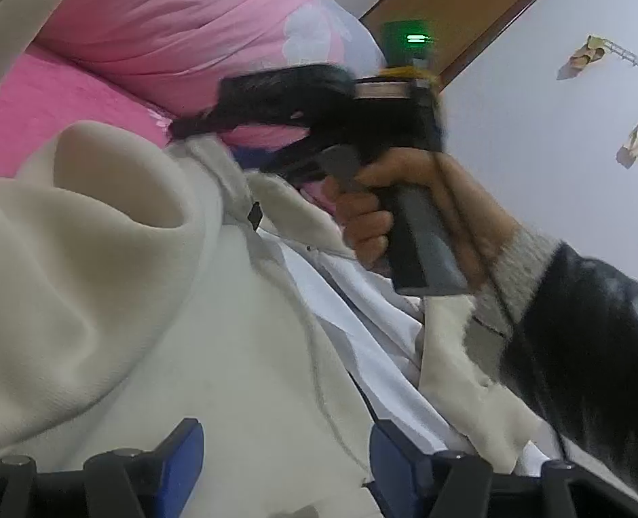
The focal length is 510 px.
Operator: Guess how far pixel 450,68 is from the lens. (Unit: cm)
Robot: Roughly 209.7 cm.
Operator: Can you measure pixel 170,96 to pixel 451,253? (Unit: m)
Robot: Around 0.403 m.
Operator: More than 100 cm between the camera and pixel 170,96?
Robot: nope
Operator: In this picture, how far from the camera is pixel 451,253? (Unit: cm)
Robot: 30.6 cm from the camera.
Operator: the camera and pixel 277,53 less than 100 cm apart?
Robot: yep
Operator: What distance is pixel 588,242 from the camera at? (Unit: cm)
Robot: Its depth is about 142.2 cm.
